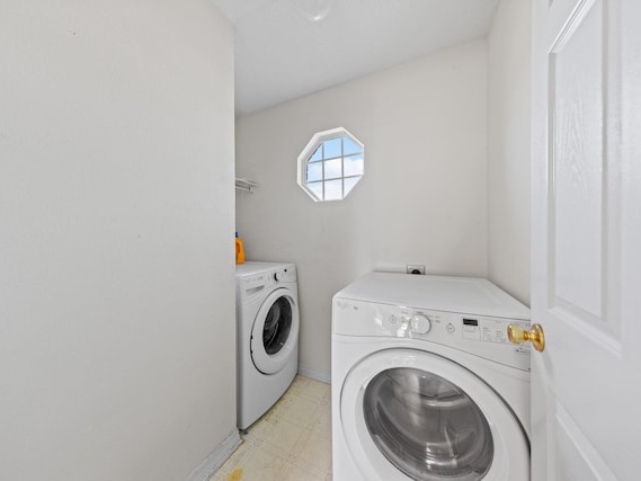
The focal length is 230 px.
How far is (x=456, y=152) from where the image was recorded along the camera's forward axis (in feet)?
5.13

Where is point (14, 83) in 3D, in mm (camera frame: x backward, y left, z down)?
(-582, 815, -416)

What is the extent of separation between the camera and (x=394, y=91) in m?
1.72

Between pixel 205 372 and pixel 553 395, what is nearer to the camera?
pixel 553 395

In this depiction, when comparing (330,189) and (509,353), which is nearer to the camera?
(509,353)

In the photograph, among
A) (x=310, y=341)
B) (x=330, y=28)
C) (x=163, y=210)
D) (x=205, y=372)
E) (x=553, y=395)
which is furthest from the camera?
(x=310, y=341)

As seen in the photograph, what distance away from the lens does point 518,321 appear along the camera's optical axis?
0.77m

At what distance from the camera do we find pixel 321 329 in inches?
76.2

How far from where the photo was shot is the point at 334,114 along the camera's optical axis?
1.91 meters

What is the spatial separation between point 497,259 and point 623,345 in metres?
1.11

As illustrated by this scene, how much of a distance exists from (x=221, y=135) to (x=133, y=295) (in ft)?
2.88

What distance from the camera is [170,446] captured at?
963 millimetres

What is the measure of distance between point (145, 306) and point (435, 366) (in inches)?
42.7

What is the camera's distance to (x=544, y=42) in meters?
0.59

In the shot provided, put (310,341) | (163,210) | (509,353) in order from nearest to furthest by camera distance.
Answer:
(509,353) < (163,210) < (310,341)

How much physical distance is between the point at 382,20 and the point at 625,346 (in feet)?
5.63

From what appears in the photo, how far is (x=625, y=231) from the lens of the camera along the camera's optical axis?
35 centimetres

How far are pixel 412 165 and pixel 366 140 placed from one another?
40cm

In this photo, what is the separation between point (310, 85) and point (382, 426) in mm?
2221

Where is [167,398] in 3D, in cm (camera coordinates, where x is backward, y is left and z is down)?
(-95, 65, 66)

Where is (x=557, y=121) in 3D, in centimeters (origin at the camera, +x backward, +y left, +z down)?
(-54, -51, -26)

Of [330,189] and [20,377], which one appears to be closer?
[20,377]

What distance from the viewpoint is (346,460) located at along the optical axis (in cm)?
94
